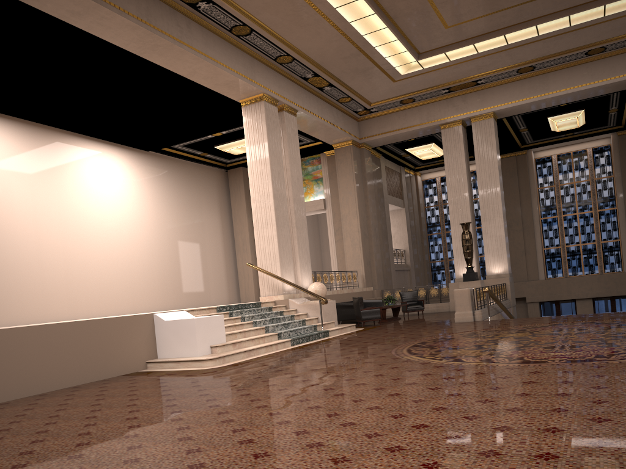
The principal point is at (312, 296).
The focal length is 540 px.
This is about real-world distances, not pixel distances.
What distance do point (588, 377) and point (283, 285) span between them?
979 cm

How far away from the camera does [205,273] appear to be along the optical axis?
20145 mm

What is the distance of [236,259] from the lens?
71.0ft

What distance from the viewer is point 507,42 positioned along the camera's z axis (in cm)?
1459

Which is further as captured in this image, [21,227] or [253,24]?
[21,227]

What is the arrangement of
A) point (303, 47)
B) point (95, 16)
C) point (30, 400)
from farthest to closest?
point (303, 47), point (95, 16), point (30, 400)

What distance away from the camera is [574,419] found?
3632mm

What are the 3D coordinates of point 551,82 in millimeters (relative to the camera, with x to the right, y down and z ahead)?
(7324, -6577, 16524)

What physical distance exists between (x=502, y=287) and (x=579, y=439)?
14.3 metres

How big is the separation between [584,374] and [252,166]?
10911 millimetres

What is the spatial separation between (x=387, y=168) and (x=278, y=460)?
67.0 feet

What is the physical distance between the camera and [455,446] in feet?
10.8

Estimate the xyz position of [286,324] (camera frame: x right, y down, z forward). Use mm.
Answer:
(-601, 641, 12179)

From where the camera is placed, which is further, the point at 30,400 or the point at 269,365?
the point at 269,365

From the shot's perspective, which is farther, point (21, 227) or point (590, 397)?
point (21, 227)

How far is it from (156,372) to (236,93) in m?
8.16

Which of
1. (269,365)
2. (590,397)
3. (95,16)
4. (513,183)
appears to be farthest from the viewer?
(513,183)

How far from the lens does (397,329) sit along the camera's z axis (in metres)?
12.8

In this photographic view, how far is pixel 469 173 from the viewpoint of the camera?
1842cm

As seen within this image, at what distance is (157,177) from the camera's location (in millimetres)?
18355

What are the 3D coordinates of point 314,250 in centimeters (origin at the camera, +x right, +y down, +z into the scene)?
(8, -242, 2821)

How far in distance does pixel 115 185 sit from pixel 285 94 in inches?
238

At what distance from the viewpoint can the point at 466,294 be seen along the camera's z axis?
12985mm
